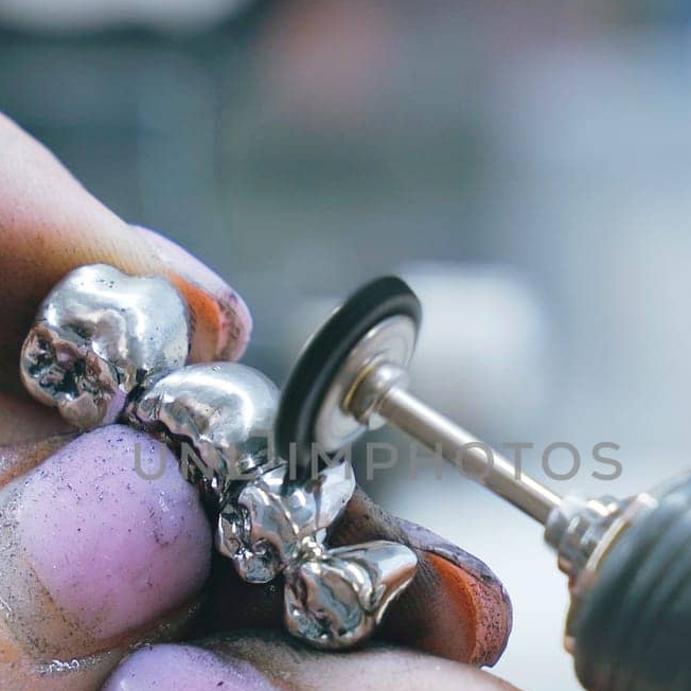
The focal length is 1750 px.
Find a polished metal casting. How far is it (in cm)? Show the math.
Position in the image: (215, 447)
Endpoints: (56, 288), (382, 617)
Apparent size = sqrt((382 - 56)^2 + (617 - 288)^2) = 463 px
Real size: about 2.8 cm
Distance = focal length * real size / apparent size = 1750 * 2.8 / 463 = 10.6 cm
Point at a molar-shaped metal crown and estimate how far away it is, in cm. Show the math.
Position in the image: (103, 342)
Endpoints: (32, 393), (173, 289)
Apparent size = sqrt((173 - 32)^2 + (393 - 289)^2) = 175 px
Real size: about 1.1 cm
Distance = focal length * real size / apparent size = 1750 * 1.1 / 175 = 11.0 cm
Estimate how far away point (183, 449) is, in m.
0.106
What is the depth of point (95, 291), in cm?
11.3
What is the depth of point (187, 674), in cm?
10.1
